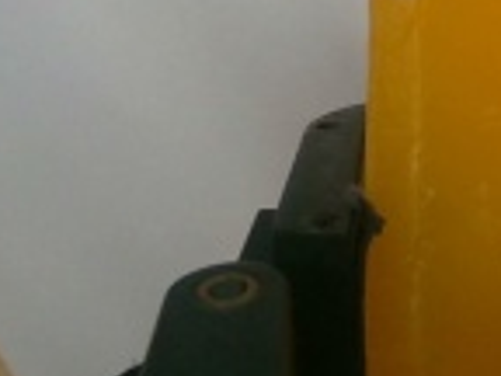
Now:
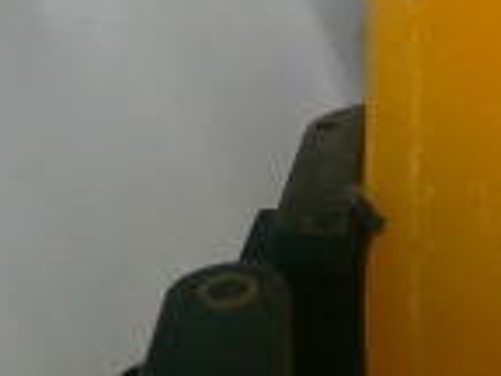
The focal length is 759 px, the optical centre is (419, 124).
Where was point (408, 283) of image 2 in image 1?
moved
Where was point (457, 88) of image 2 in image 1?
moved
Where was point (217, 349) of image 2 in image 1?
on the gripper
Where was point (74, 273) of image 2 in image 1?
out of view
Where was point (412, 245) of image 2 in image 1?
moved
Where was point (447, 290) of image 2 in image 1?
moved
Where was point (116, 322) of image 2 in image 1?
out of view
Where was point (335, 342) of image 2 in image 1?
on the gripper
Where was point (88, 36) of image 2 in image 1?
out of view
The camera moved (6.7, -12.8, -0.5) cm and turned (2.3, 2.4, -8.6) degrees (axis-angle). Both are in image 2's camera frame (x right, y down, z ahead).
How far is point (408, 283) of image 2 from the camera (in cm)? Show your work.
In image 1: it moved, so can't triangulate
Depth ≈ 8.2 cm
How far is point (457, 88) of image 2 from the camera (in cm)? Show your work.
In image 1: it moved, so can't triangulate
Depth ≈ 8.3 cm
